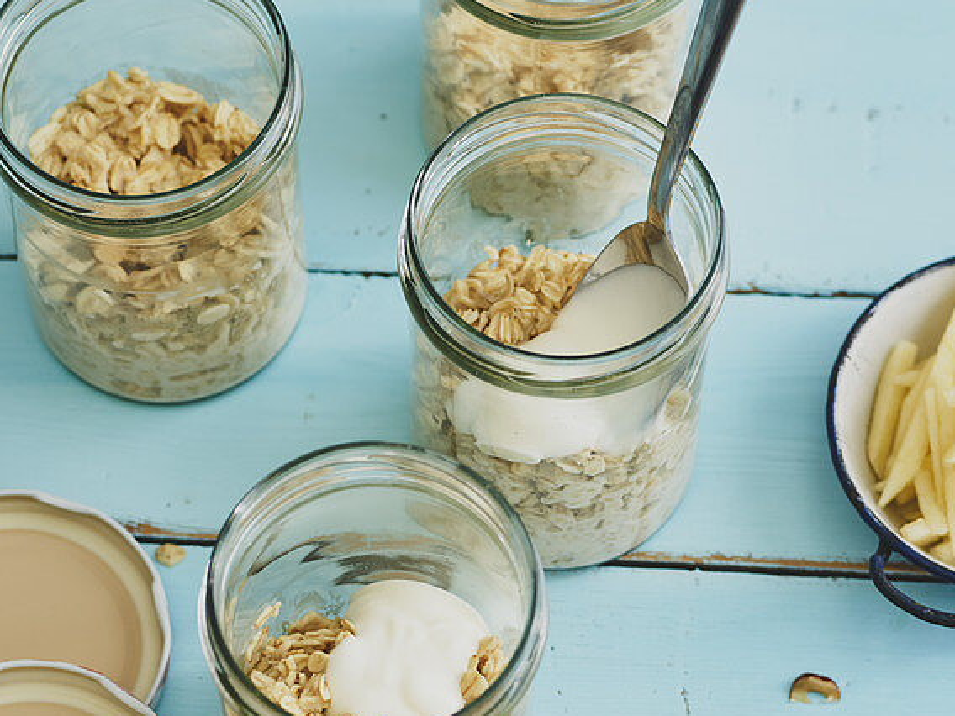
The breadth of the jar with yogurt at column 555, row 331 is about 3.2 inches.
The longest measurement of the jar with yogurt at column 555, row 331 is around 4.8 inches.
